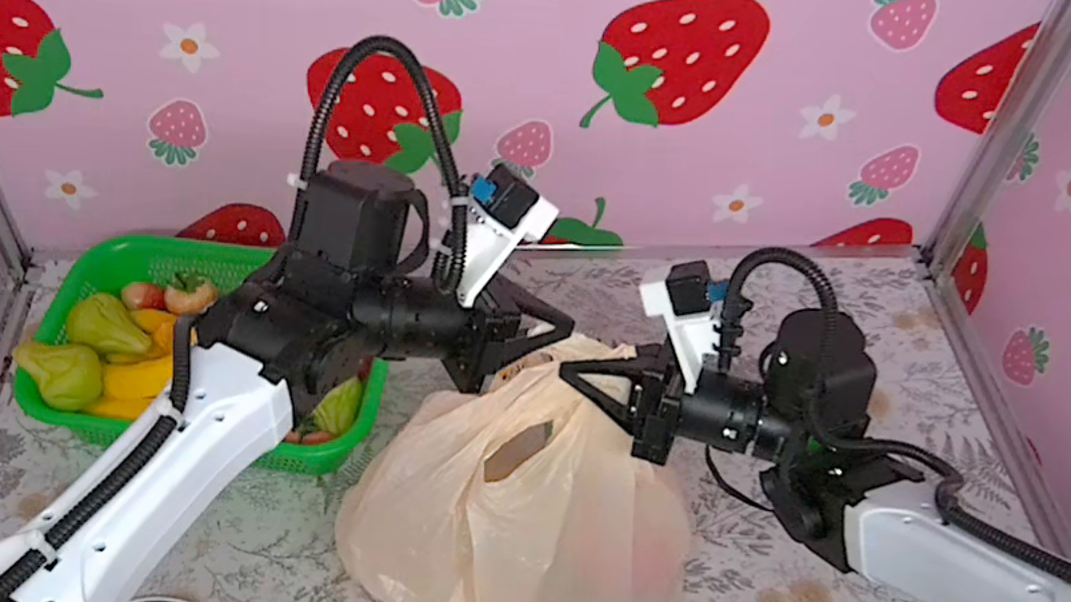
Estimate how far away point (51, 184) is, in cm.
119.1
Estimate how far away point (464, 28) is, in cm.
103.0
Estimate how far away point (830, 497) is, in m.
0.65
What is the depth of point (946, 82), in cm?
109.1
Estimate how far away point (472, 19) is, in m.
1.03
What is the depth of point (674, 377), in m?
0.73
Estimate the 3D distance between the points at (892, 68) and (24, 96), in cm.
97.0
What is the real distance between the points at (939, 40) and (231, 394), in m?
0.91
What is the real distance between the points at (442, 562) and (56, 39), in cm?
69.3
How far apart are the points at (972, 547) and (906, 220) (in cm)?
80.4
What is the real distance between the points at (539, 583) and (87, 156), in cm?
73.6
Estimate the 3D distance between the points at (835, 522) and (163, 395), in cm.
44.3
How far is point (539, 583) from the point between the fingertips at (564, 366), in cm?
18.5
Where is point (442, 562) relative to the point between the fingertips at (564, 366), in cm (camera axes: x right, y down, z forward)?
-10.0, 16.6, 2.4
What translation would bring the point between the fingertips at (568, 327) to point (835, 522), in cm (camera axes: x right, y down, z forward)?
16.7, 13.2, -8.1
